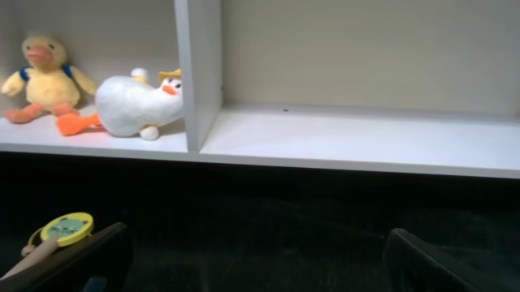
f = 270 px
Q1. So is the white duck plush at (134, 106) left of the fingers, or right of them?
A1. Left.

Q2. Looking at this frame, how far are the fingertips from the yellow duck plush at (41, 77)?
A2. Around 17 in.

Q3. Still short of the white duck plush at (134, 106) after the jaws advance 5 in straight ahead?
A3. Yes.

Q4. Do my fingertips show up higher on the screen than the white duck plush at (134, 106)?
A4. No.

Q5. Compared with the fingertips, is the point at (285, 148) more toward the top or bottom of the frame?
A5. Top.

